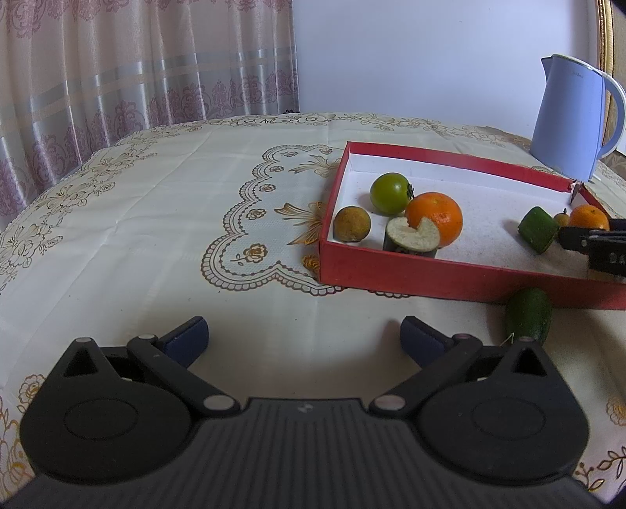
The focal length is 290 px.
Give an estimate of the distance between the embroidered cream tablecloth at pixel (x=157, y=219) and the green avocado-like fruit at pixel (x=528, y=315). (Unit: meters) 0.305
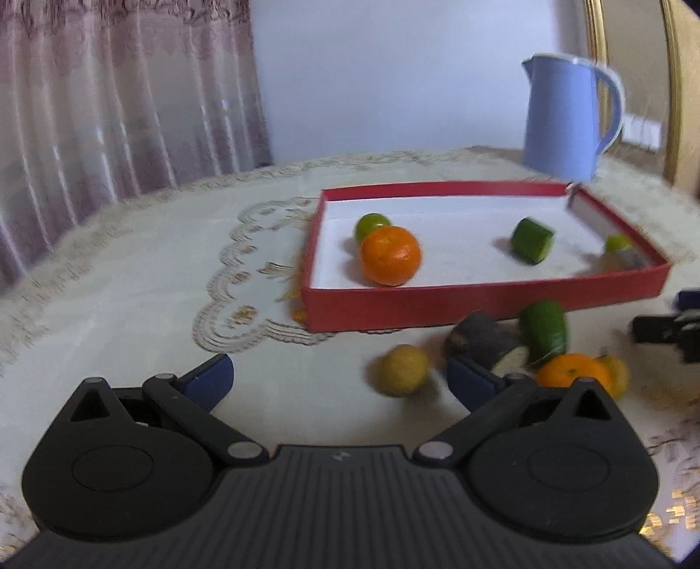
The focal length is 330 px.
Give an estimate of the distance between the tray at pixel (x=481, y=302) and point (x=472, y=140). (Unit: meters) 1.070
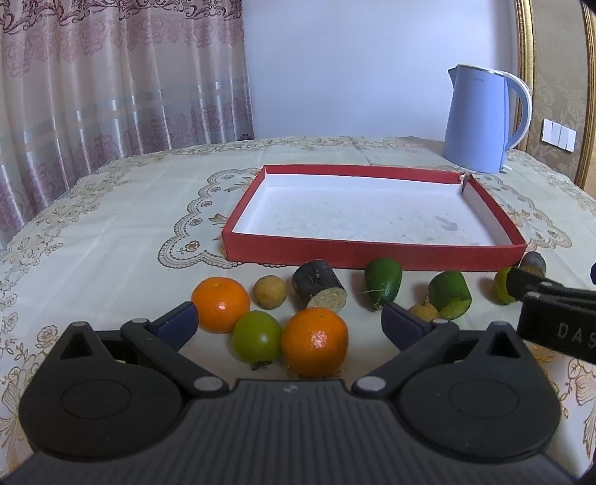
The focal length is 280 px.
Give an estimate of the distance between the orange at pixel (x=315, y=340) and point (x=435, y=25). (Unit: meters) 1.214
